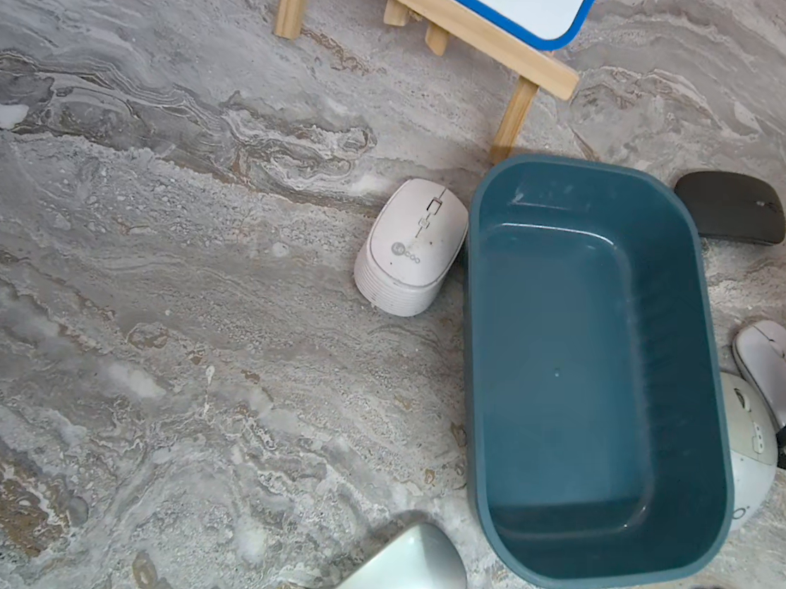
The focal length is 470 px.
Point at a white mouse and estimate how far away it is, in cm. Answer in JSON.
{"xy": [420, 228], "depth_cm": 31.0}
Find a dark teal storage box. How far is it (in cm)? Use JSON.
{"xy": [598, 434], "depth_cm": 33.7}
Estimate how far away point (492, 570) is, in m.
0.303
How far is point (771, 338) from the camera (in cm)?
37.8
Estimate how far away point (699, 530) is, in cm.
28.9
